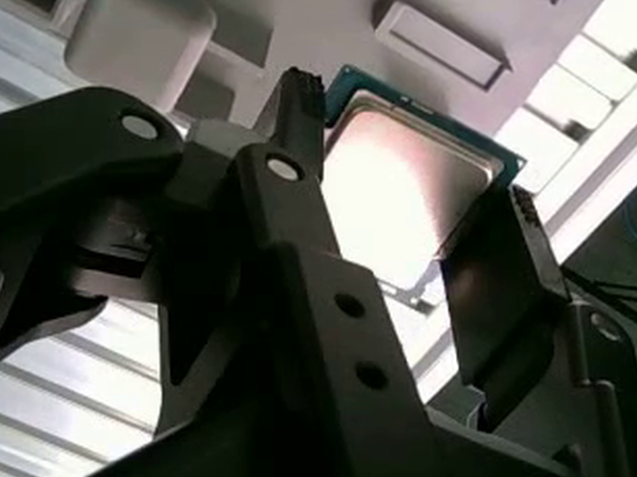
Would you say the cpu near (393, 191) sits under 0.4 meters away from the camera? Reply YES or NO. YES
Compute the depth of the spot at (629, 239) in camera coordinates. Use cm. 142.5 centimeters
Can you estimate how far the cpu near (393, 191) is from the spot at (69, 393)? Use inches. 14.2 inches
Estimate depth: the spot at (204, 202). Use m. 0.110 meters
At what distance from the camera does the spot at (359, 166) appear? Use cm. 15.4 centimeters
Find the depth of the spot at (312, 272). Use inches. 3.6 inches
